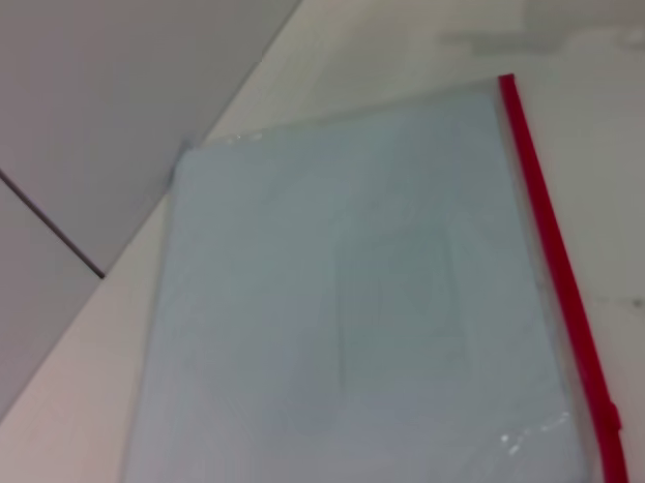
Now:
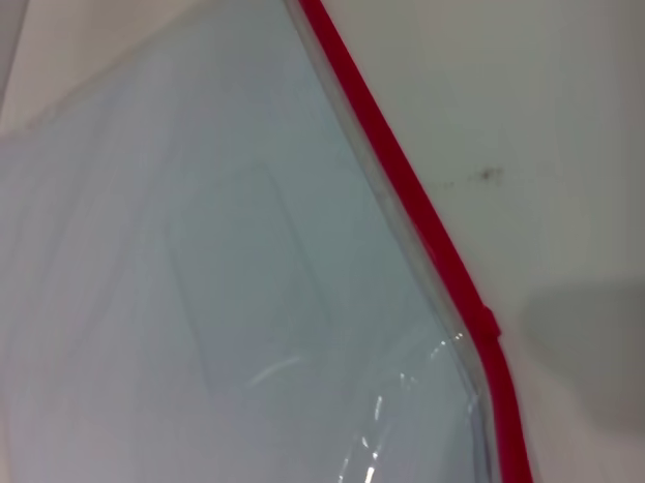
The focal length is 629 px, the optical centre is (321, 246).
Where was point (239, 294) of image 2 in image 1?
[389, 322]
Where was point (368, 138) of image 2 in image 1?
[540, 236]
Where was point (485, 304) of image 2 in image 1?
[611, 400]
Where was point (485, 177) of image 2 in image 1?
[636, 304]
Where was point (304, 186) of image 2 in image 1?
[472, 256]
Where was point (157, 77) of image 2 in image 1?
[363, 131]
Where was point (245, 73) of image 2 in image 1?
[442, 153]
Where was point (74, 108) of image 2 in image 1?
[281, 131]
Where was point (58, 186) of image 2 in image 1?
[249, 187]
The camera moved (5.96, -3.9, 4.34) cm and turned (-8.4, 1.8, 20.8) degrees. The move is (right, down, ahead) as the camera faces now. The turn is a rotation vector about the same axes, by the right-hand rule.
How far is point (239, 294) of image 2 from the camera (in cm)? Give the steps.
Same point in image 1: (389, 322)
Lens distortion: small
Without the rotation = (389, 322) rotated by (8.4, -1.8, -20.8) degrees = (375, 206)
Shift in x = 375 − 239 = 136 px
Pixels from centre = 375 − 321 = 54 px
Depth = (focal length × move right − pixels from centre × move ahead) ÷ shift = (629 × 5.96 − 54 × 4.34) ÷ 136 = (3748.84 − 234.36) ÷ 136 = 3514.48 ÷ 136 = 25.8 cm
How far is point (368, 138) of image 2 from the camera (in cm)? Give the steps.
Same point in image 1: (540, 236)
Lens distortion: small
Without the rotation = (540, 236) rotated by (8.4, -1.8, -20.8) degrees = (488, 70)
Shift in x = 488 − 368 = 120 px
Pixels from centre = 488 − 321 = 167 px
Depth = (focal length × move right − pixels from centre × move ahead) ÷ shift = (629 × 5.96 − 167 × 4.34) ÷ 120 = (3748.84 − 724.78) ÷ 120 = 3024.06 ÷ 120 = 25.2 cm
